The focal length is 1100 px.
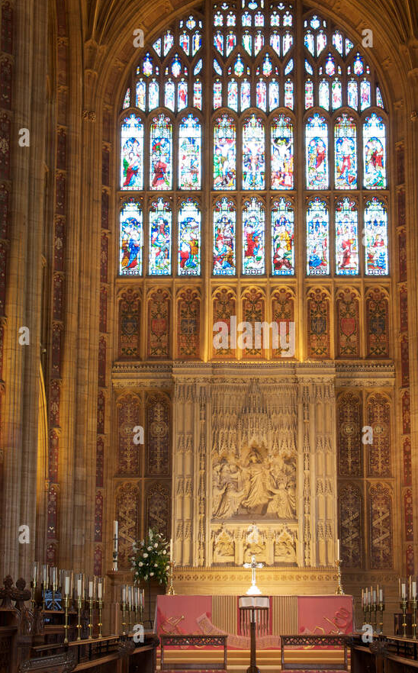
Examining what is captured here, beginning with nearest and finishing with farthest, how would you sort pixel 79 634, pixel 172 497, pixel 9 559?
1. pixel 79 634
2. pixel 9 559
3. pixel 172 497

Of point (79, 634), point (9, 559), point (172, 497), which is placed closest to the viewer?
point (79, 634)

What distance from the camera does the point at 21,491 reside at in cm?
1926

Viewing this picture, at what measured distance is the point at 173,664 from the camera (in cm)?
1862

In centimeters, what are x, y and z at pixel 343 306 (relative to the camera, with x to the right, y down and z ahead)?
(328, -74, 2678)

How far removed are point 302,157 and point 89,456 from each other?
30.0 ft

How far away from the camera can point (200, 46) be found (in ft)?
93.3

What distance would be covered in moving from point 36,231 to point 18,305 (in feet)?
5.56

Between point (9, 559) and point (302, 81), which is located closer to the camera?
point (9, 559)

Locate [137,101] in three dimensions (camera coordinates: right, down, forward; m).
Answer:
(-1.80, -5.95, 28.20)

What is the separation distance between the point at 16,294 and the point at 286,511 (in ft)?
28.9

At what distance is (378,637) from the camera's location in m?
12.3

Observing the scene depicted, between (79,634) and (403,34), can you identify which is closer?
(79,634)

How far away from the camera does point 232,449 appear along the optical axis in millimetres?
25522

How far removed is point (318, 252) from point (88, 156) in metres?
6.01

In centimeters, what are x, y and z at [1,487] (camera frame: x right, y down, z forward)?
(-351, 254, 1868)

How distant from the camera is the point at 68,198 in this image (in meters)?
25.4

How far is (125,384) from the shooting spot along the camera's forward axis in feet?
86.7

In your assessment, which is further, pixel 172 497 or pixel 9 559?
pixel 172 497

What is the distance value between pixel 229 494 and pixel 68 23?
457 inches

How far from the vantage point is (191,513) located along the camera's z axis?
24905mm

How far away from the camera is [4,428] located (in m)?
19.0

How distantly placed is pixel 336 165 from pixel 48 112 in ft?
24.1
